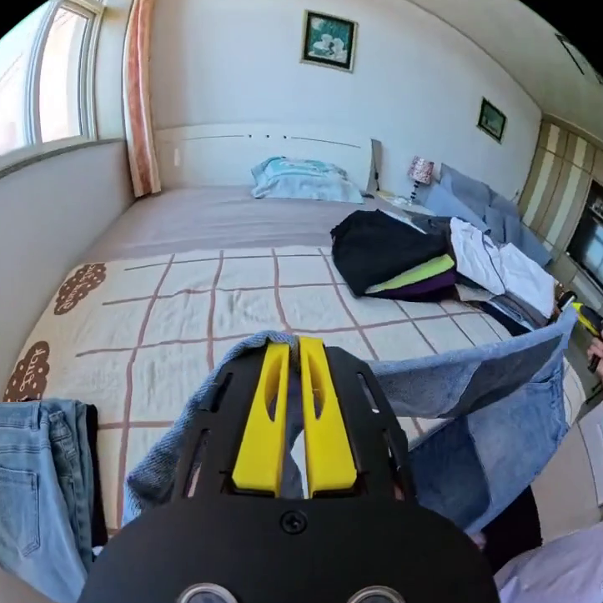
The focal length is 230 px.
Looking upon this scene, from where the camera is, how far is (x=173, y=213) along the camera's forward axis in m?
1.192

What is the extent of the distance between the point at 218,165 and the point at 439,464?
7.203ft

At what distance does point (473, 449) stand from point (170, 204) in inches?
70.98

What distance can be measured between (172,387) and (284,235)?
2.607 ft

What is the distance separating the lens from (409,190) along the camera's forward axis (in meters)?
2.316

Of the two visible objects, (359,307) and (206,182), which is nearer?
(359,307)

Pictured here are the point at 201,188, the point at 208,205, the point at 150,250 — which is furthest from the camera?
the point at 201,188

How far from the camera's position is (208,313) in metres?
0.575

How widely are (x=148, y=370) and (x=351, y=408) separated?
0.487 meters

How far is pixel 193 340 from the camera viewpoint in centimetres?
49.6

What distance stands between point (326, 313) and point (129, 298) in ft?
1.910

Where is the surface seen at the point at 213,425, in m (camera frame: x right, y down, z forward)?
(-0.030, 0.042, 0.068)

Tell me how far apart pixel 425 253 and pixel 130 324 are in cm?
83.6

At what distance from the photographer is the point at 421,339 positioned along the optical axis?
1.964 feet

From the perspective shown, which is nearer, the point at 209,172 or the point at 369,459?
the point at 369,459

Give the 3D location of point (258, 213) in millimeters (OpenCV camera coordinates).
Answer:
(-231, -494, 1247)

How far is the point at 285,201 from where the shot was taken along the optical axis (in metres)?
1.507

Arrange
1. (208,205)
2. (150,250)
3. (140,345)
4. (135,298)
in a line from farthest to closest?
(208,205), (150,250), (135,298), (140,345)

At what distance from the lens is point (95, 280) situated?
637 mm

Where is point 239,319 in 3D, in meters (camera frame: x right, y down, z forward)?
(-0.154, 0.041, 0.570)

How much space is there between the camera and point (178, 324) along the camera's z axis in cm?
52.9

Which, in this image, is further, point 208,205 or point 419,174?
point 419,174

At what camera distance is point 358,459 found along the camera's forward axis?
60mm
